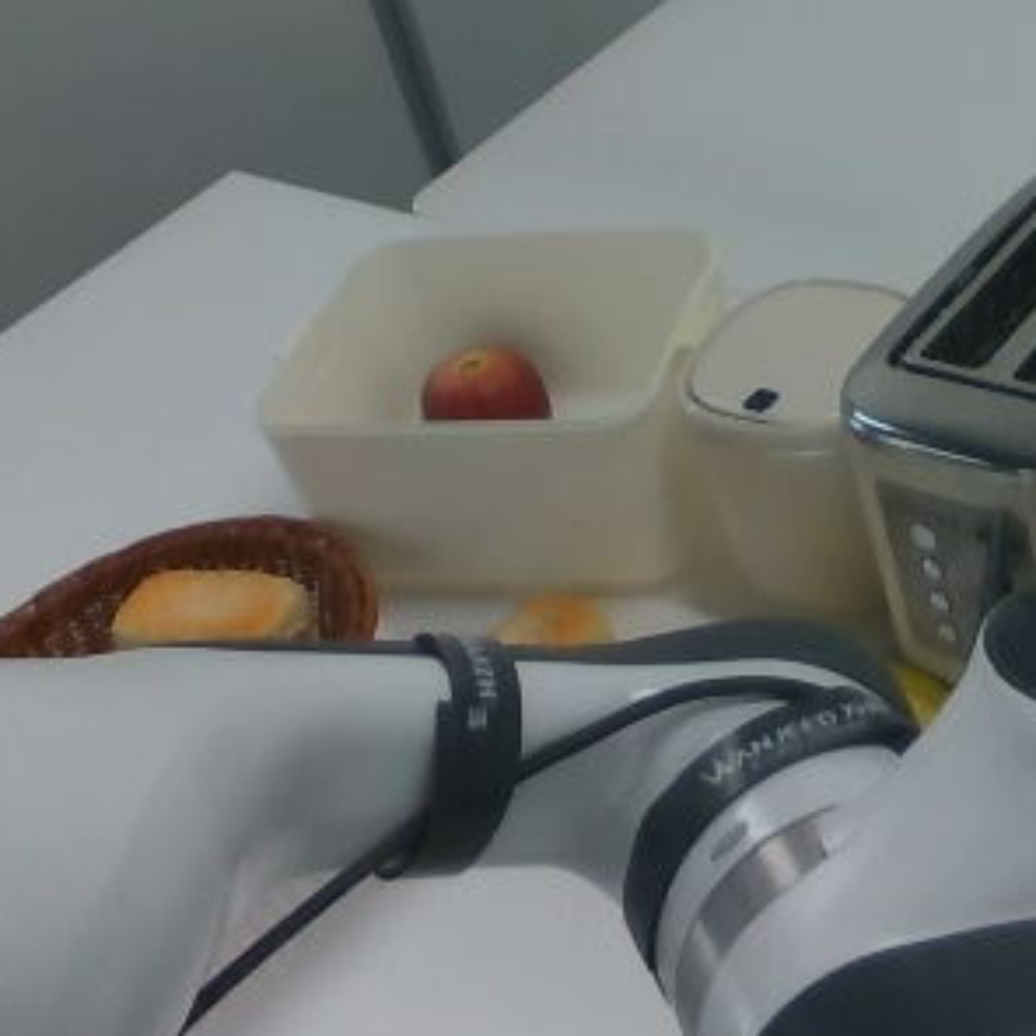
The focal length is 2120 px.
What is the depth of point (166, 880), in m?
0.441
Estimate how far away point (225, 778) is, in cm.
47.7
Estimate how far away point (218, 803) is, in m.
0.468
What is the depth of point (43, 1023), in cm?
41.6
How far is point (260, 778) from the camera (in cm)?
49.8
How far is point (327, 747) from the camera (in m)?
0.537
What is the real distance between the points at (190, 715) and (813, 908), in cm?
15.6
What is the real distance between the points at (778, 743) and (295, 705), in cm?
13.0
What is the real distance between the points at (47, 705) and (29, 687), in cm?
0.7
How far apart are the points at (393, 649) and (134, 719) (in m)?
0.117
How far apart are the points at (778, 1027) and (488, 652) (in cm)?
13.9
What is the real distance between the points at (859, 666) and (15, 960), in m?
0.273
